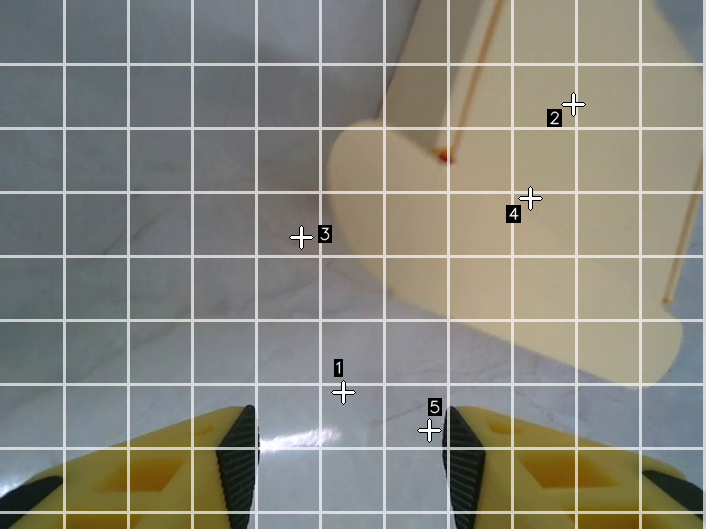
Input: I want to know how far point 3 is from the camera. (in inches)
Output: 6 inches
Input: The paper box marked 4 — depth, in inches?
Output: 5 inches
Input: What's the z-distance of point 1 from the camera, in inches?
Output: 6 inches
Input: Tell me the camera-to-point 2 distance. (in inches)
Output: 6 inches
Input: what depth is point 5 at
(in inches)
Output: 7 inches
